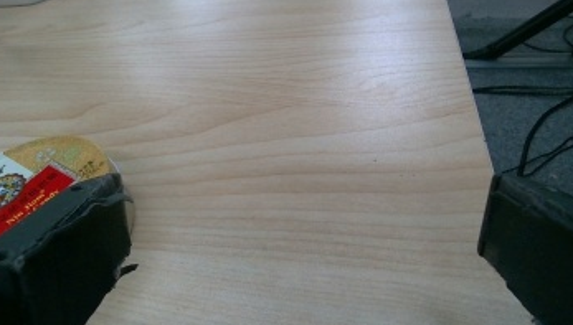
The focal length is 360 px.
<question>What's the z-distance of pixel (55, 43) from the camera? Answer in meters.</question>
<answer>0.258 meters</answer>
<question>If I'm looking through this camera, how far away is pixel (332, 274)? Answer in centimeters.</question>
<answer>12.1 centimeters</answer>
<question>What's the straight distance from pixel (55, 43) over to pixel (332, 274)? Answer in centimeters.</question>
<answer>26.4 centimeters</answer>
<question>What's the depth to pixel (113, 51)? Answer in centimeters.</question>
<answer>24.0 centimeters</answer>
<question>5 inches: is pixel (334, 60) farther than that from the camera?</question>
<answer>Yes</answer>
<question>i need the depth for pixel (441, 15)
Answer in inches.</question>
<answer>8.9 inches</answer>
